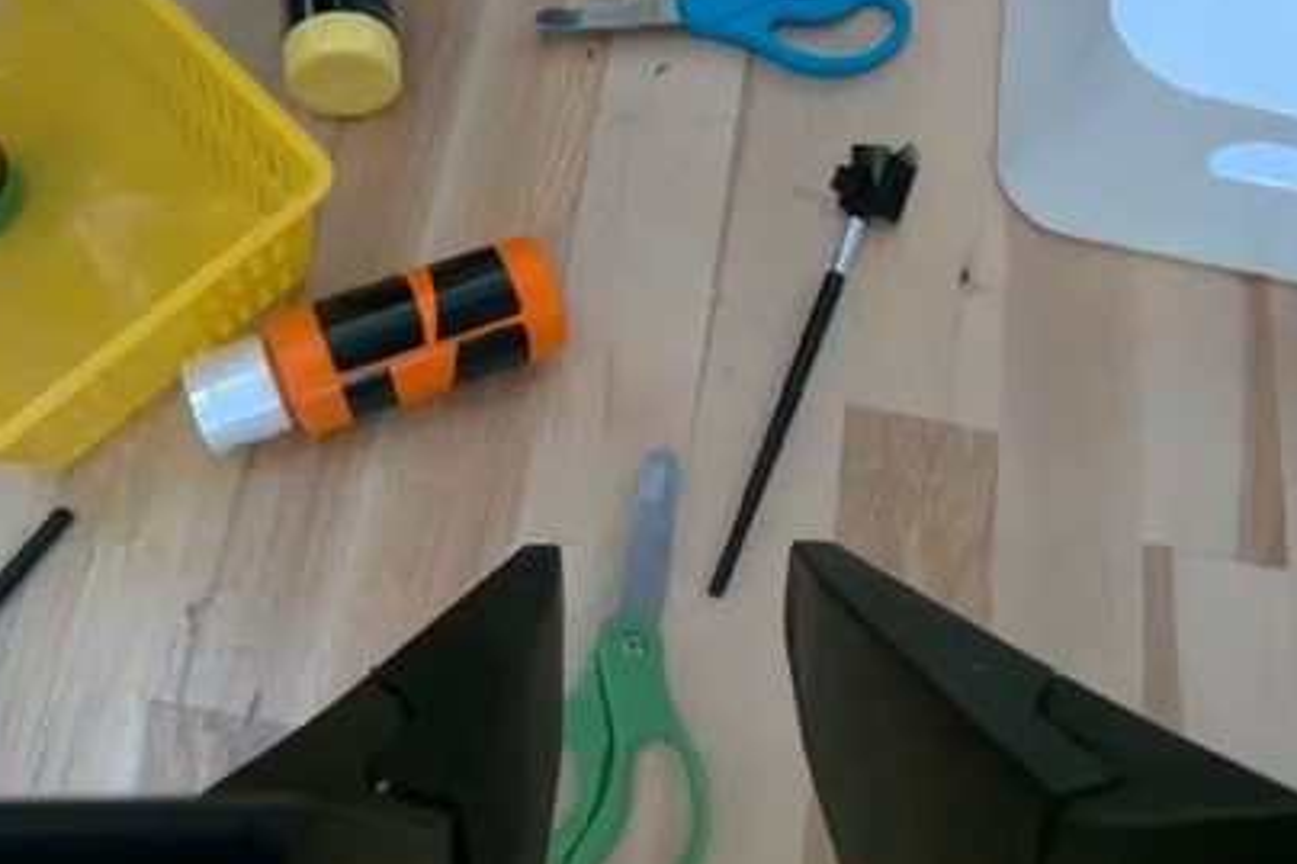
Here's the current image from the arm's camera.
What's the grasp width for the orange bottle at 390,342?

3.1cm

In this image, which is closer: the dark-handled brush at 878,181 or the green scissors at 621,705?

The green scissors

Figure out the length of the orange bottle at 390,342.

9.8cm

Estimate how far from the lens the orange bottle at 390,342 is.

26.5cm

